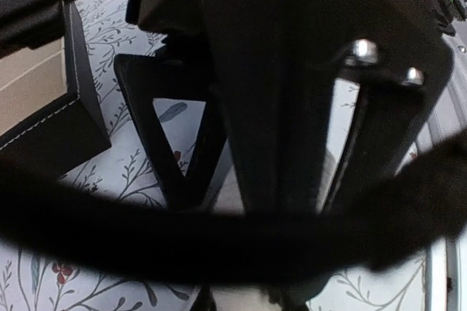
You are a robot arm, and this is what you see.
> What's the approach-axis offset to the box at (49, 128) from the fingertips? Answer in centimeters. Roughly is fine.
Approximately 5 centimeters
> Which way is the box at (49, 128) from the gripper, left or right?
Left
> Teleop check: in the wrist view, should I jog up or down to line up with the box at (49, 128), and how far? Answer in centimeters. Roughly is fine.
5 centimeters up
